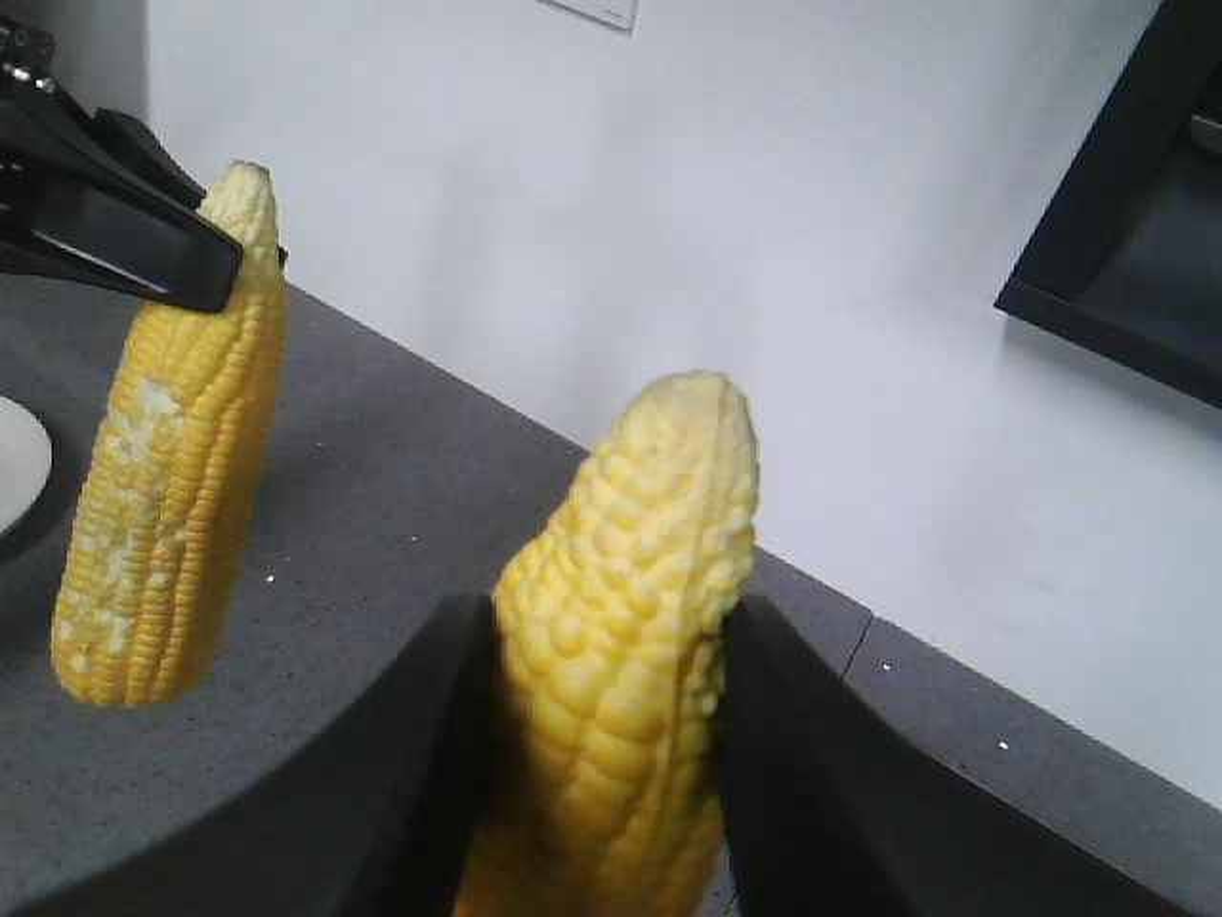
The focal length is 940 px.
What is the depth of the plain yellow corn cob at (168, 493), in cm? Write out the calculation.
Real span ~ 17.7 cm
Endpoints: (116, 703), (250, 166)
Span in the image = sqrt((250 - 116)**2 + (703 - 166)**2) = 553 px
Depth = focal length * real span / span in the image = 940 * 17.7 / 553 = 30.1 cm
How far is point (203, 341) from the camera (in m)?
0.286
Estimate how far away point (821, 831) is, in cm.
6.9
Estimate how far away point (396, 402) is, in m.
0.839
